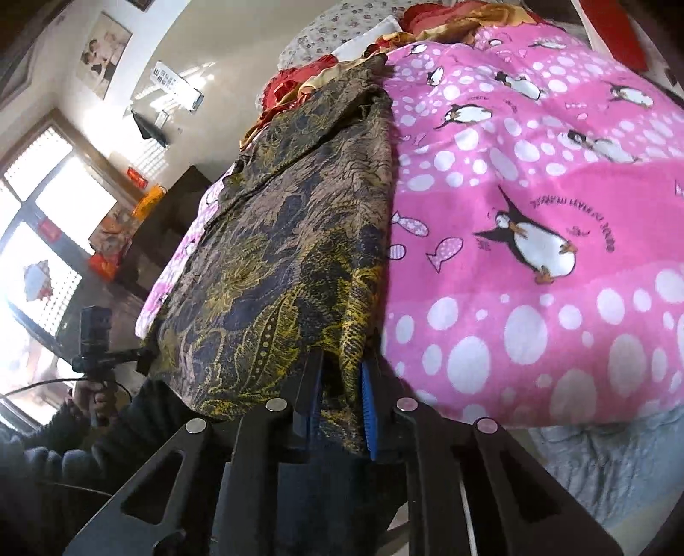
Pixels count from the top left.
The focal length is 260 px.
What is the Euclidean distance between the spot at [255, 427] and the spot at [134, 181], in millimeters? 2913 mm
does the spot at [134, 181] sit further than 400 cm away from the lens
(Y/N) N
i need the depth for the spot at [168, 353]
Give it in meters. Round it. 0.28 m
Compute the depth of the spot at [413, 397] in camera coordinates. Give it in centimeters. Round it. 9 cm
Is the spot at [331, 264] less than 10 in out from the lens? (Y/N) Y
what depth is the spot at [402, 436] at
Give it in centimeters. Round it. 7 cm
